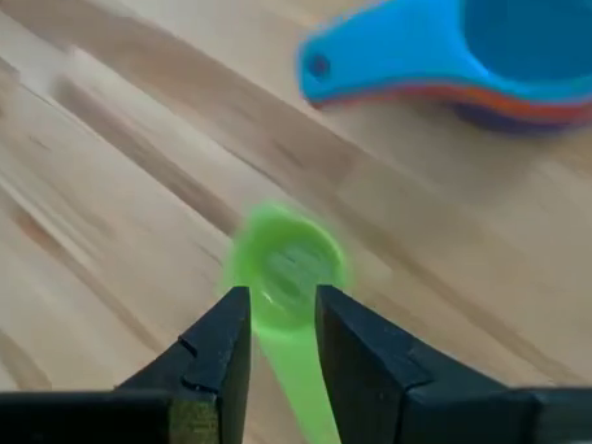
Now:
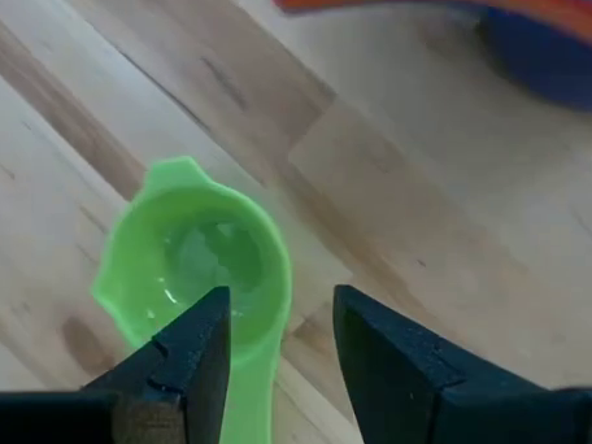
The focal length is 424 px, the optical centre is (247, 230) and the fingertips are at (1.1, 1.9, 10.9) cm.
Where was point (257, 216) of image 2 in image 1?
[321, 236]
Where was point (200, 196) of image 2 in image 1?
[281, 224]
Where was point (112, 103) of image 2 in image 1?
[214, 175]
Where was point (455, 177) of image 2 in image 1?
[456, 194]
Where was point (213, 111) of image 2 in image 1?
[280, 171]
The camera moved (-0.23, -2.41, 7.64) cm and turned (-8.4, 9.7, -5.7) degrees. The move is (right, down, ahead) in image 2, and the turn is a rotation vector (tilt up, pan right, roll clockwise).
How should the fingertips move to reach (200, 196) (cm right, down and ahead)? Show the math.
Match in image 1: (281, 224)
Lens distortion: small
Corrected for the turn = (281, 224) rotated by (8.4, -9.7, 5.7) degrees = (213, 161)
Shift in y = 161 - 196 = -35 px
Pixels from centre = 161 - 230 = -69 px
Depth = (focal length * move down - pixels from centre * move ahead) / shift = (424 * (-2.41) - (-69) * 7.64) / (-35) = (-1021.84 - (-527.16)) / (-35) = -494.68 / (-35) = 14.1 cm
Right of the camera = (x - centre x) * depth / focal length = (200 - 247) * 14.1 / 424 = -1.6 cm
Down from the camera = (y - centre y) * depth / focal length = (196 - 230) * 14.1 / 424 = -1.1 cm
From the fingertips = (right, down, depth) - fingertips = (-1.6, -1.1, 14.1) - (1.1, 1.9, 10.9) = (-2.7, -3.0, 3.2) cm
Between the fingers? no
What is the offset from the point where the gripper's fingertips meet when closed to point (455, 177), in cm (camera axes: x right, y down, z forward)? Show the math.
Match in image 1: (456, 194)
Lens distortion: small
Corrected for the turn = (456, 194) rotated by (8.4, -9.7, 5.7) degrees = (381, 151)
Shift in x = 381 - 455 = -74 px
Pixels from centre = 381 - 247 = 134 px
Depth = (focal length * move right - pixels from centre * move ahead) / shift = (424 * (-0.23) - 134 * 7.64) / (-74) = (-97.52 - 1023.76) / (-74) = -1121.28 / (-74) = 15.2 cm
Right of the camera = (x - centre x) * depth / focal length = (455 - 247) * 15.2 / 424 = 7.5 cm
Down from the camera = (y - centre y) * depth / focal length = (177 - 230) * 15.2 / 424 = -1.9 cm
From the fingertips = (right, down, depth) - fingertips = (7.5, -1.9, 15.2) - (1.1, 1.9, 10.9) = (6.4, -3.8, 4.3) cm
Between the fingers? no
